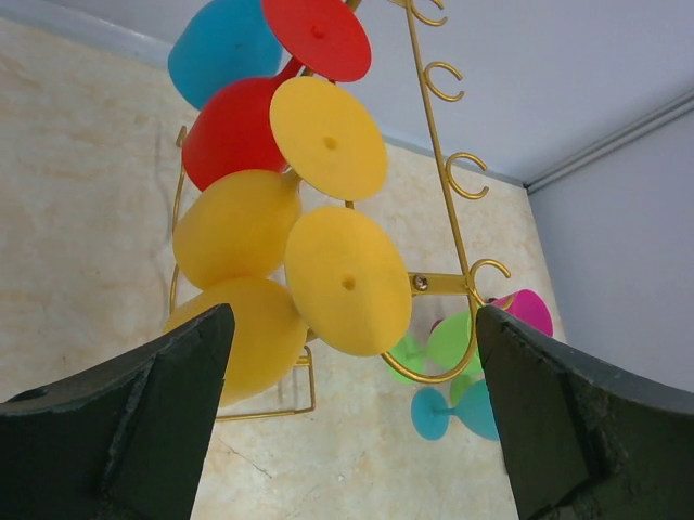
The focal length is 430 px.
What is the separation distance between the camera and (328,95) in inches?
9.19

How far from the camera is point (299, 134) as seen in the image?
0.214 metres

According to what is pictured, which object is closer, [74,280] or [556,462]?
[556,462]

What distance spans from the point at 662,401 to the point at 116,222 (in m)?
0.518

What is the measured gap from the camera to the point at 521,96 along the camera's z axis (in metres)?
0.757

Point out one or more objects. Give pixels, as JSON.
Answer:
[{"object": "thin golden wire stand", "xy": [433, 122]}]

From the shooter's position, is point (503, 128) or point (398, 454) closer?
point (398, 454)

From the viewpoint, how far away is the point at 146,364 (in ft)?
0.301

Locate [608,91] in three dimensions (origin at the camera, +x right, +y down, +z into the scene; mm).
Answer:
(470, -311, 769)

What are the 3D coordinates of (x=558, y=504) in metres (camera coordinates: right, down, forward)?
(0.044, 0.052, 0.089)

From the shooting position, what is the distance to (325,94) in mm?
233

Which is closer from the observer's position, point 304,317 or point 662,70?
point 304,317

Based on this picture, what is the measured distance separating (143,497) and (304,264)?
111mm

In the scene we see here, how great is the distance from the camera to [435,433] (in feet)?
2.025

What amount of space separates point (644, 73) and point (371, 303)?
31.92 inches

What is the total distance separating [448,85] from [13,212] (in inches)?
24.76

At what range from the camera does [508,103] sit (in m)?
0.769

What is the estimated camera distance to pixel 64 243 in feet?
1.435
